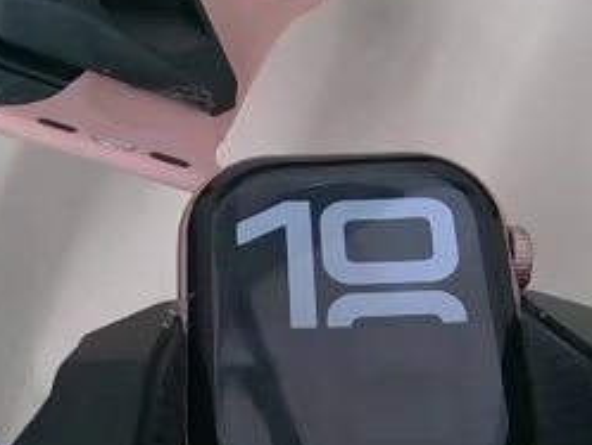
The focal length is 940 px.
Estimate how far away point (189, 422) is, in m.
0.091
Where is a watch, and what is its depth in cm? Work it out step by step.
Pixel: (360, 405)
Edge pixels: (190, 350), (522, 340)
Span in the image = sqrt((522 - 190)^2 + (350 - 340)^2) = 332 px
Actual span: about 3.3 cm
Depth = focal length * actual span / span in the image = 940 * 3.3 / 332 = 9.3 cm
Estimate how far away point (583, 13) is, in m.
0.181
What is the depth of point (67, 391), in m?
0.078
